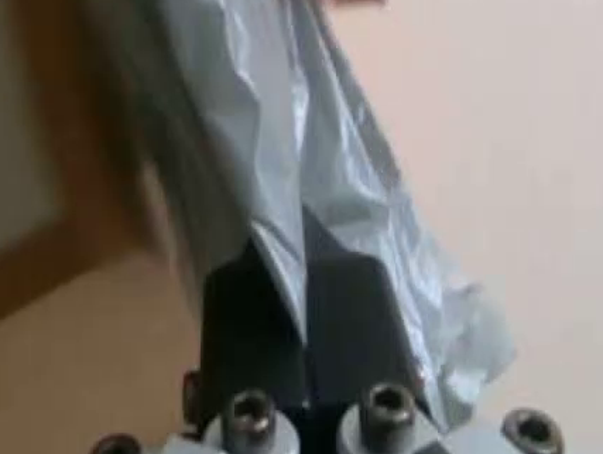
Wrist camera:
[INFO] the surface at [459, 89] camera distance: 19.4 in
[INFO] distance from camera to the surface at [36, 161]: 6.2 in
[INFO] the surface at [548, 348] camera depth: 18.1 in
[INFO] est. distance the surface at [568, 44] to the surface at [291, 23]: 15.7 in
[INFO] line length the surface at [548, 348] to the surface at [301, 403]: 15.4 in
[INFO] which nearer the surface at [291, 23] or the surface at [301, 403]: the surface at [301, 403]
